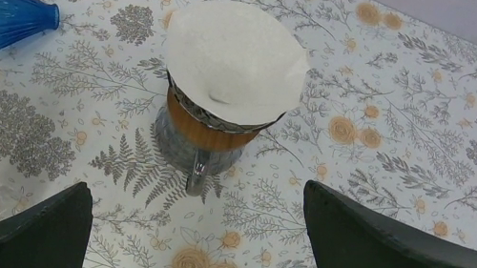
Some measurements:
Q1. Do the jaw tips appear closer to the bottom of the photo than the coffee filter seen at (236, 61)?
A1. Yes.

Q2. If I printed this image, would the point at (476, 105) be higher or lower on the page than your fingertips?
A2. The point at (476, 105) is higher in the image.

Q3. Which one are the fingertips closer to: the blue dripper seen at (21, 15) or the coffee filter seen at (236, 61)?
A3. It's the coffee filter.

